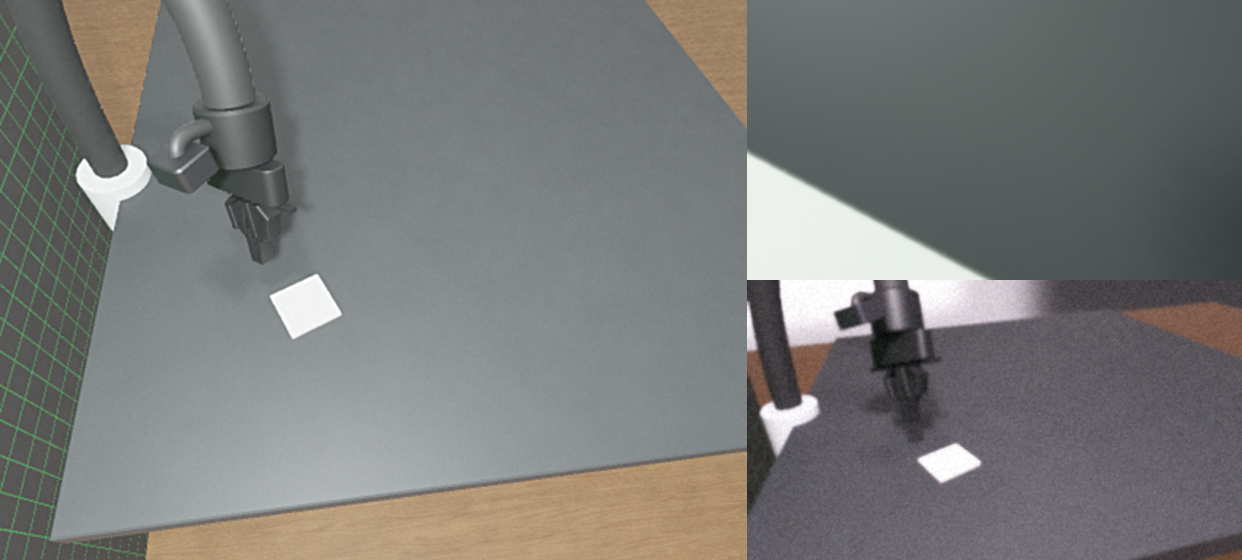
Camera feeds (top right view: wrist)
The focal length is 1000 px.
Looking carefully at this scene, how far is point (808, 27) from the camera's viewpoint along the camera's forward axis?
200 mm

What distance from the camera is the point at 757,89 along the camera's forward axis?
20.1 cm

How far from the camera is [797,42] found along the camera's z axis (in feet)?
0.657

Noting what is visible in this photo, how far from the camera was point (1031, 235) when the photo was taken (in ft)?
0.617

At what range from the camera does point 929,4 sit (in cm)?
19.5

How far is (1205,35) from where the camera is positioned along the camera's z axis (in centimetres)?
18.4

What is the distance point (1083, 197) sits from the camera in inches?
7.35
